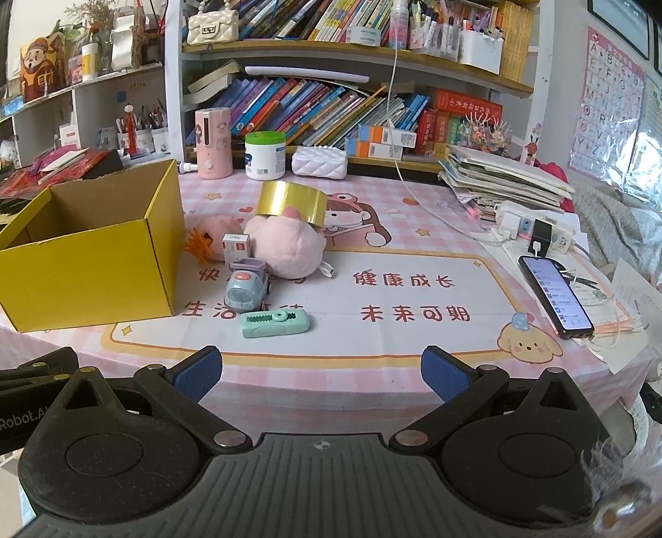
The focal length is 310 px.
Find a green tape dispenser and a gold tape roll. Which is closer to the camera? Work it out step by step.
Green tape dispenser: at (274, 324), depth ≈ 30.1 cm
Gold tape roll: at (291, 203), depth ≈ 35.9 cm
Comparison: 30.1 < 35.9
Closer: green tape dispenser
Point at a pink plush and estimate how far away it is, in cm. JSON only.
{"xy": [286, 247], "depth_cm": 34.1}
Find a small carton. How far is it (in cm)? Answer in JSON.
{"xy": [236, 247], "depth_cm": 35.3}
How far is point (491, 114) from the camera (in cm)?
70.5
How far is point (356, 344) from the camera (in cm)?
30.6
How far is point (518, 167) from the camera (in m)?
0.57
